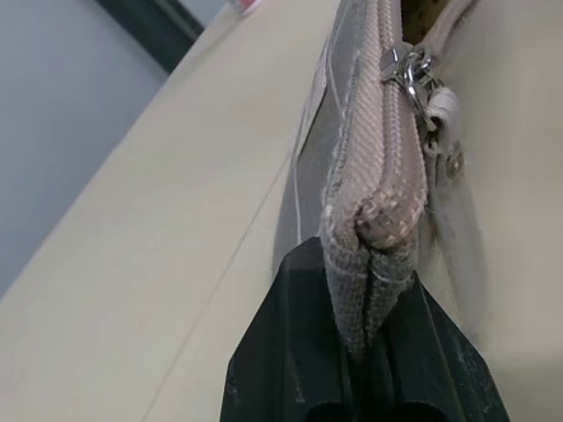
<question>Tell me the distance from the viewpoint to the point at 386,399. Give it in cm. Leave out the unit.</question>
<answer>6.2</answer>
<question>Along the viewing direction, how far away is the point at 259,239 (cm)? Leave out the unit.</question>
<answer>25.6</answer>
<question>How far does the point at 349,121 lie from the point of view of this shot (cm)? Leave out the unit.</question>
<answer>7.8</answer>
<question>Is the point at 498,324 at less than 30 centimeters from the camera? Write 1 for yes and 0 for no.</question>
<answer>1</answer>
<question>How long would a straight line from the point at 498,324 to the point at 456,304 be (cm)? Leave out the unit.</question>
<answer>1.3</answer>
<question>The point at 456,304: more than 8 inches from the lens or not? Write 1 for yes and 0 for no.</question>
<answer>0</answer>
